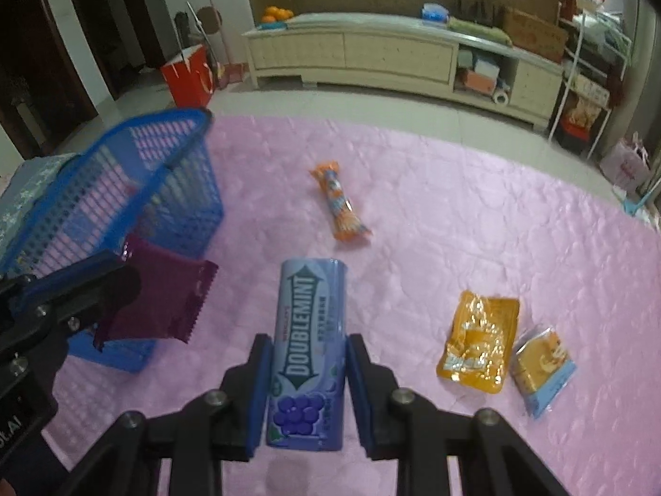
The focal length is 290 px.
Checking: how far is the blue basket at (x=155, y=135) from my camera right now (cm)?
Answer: Roughly 26.8 centimeters from the viewpoint.
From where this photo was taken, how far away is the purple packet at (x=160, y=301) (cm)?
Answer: 13.4 centimeters.
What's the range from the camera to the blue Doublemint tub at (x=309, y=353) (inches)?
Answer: Around 4.0 inches.
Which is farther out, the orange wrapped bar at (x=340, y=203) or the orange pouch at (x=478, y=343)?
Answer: The farther one is the orange wrapped bar.
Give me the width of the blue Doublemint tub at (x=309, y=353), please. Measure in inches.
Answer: Something like 1.0 inches.
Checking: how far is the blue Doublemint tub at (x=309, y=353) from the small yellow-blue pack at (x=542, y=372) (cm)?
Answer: Estimated: 21.1 centimeters.
